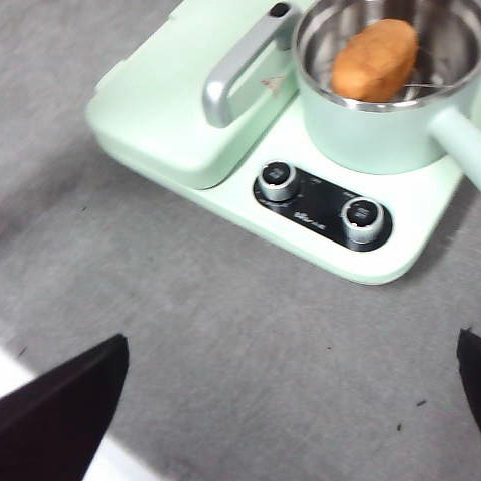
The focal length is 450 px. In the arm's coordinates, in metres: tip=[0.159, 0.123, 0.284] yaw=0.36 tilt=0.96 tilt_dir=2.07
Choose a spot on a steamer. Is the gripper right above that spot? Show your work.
Steamer: at (390, 131)
Spot straight below the gripper: (357, 466)
Offset right in the picture ≈ 0.048 m
Offset up in the picture ≈ 0.219 m
Picture right, in the arm's axes = (cos(yaw), sin(yaw)) = (cos(0.36), sin(0.36)) = (0.936, 0.352)
Picture up, in the arm's axes = (-sin(yaw), cos(yaw)) = (-0.352, 0.936)
Move = offset right × picture right + offset up × picture up = 0.048 × (0.936, 0.352) + 0.219 × (-0.352, 0.936) = (-0.032, 0.222) m
Goal = tip + move = (0.159, 0.123) + (-0.032, 0.222) = (0.127, 0.345) m
Length of the move = √((-0.032)² + 0.222²) = 0.224 m
Lined up (within 0.02 m)? 0.224 ≥ 0.02, so no
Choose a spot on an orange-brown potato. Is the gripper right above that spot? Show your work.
Orange-brown potato: at (374, 59)
Spot straight below the gripper: (357, 466)
Offset right in the picture ≈ 0.040 m
Offset up in the picture ≈ 0.269 m
Picture right, in the arm's axes = (cos(yaw), sin(yaw)) = (cos(0.36), sin(0.36)) = (0.936, 0.352)
Picture up, in the arm's axes = (-sin(yaw), cos(yaw)) = (-0.352, 0.936)
Move = offset right × picture right + offset up × picture up = 0.040 × (0.936, 0.352) + 0.269 × (-0.352, 0.936) = (-0.057, 0.266) m
Goal = tip + move = (0.159, 0.123) + (-0.057, 0.266) = (0.102, 0.389) m
Length of the move = √((-0.057)² + 0.266²) = 0.272 m
Lined up (within 0.02 m)? 0.272 ≥ 0.02, so no
